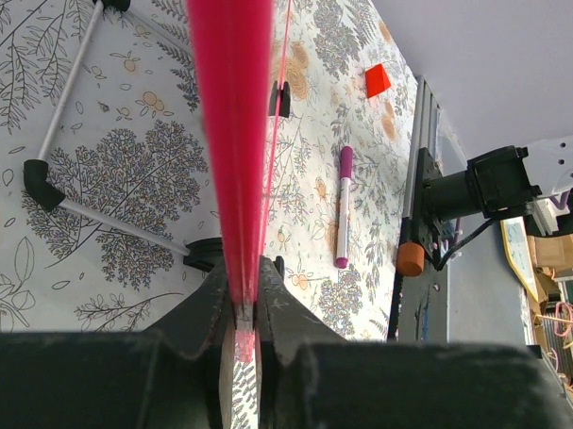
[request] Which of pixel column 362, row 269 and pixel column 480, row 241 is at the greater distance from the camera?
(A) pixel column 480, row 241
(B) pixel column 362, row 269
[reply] (A) pixel column 480, row 241
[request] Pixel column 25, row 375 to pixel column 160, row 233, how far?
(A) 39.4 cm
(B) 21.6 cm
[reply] (B) 21.6 cm
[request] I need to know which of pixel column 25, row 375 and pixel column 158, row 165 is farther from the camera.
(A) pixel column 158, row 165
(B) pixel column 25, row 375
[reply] (A) pixel column 158, row 165
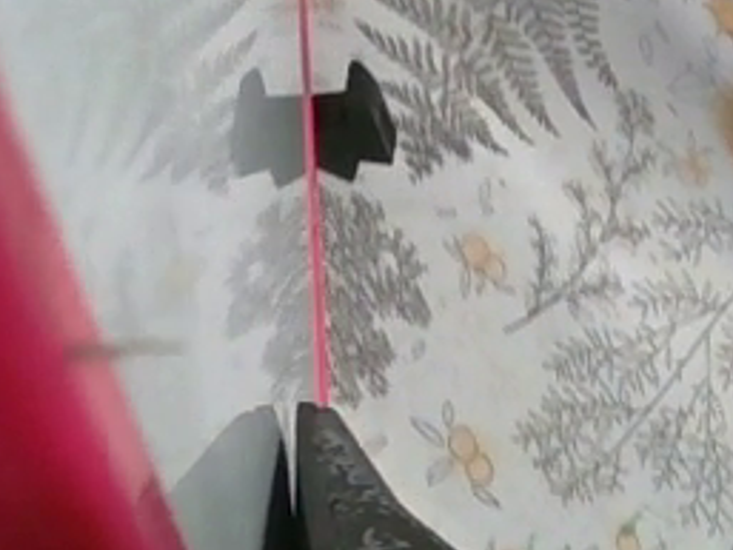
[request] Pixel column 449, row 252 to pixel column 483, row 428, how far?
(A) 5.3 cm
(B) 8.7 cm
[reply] (A) 5.3 cm
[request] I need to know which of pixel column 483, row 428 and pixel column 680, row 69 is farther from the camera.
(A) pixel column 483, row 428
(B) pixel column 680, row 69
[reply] (B) pixel column 680, row 69
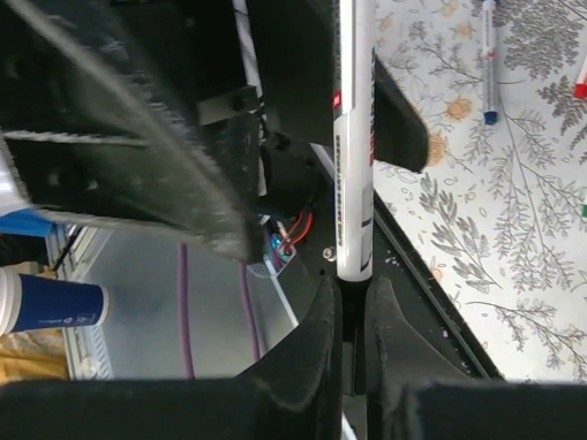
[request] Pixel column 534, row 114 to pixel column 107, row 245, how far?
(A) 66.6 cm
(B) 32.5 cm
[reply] (A) 66.6 cm
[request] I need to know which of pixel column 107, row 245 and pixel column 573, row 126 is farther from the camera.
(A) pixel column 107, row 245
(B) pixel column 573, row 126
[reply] (A) pixel column 107, row 245
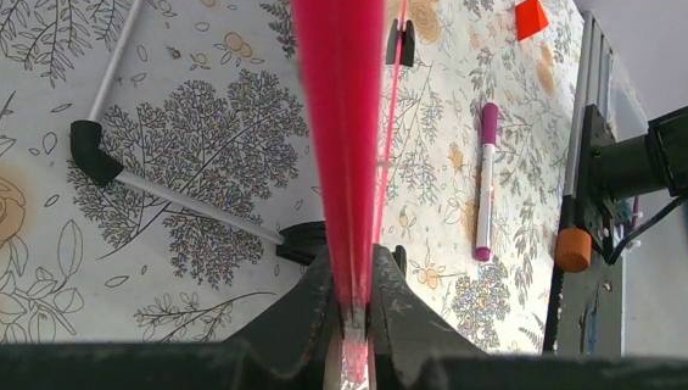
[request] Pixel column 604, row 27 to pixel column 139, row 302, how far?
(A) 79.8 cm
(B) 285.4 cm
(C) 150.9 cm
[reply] (A) 79.8 cm
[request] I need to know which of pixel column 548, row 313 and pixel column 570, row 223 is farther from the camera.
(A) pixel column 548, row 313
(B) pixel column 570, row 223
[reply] (B) pixel column 570, row 223
